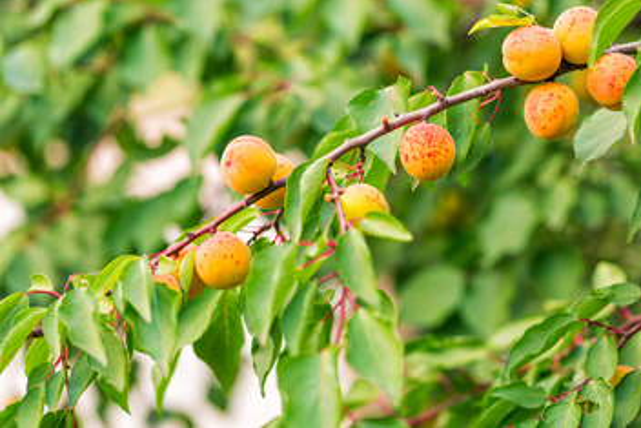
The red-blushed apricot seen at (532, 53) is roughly 4.0 centimetres across.
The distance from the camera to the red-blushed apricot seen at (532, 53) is 98.3 centimetres.
